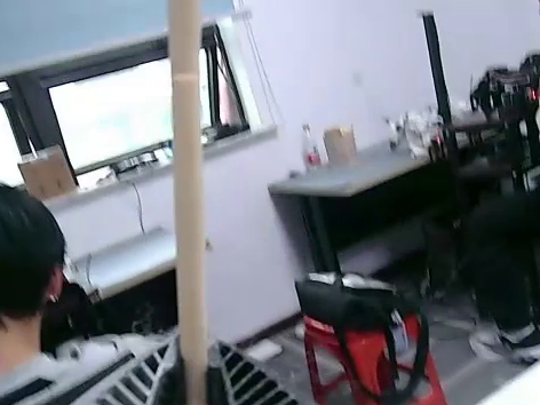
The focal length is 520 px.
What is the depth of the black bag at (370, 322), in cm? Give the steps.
Actual size: about 38.9 cm
Edges: (336, 277), (418, 386)
Size in the image = sqrt((418 - 336)^2 + (386 - 277)^2) = 136 px
Distance from the camera = focal length * actual size / size in the image = 520 * 38.9 / 136 = 148.7 cm
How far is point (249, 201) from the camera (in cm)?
251.7
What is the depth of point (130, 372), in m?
0.11
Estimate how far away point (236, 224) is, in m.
2.50
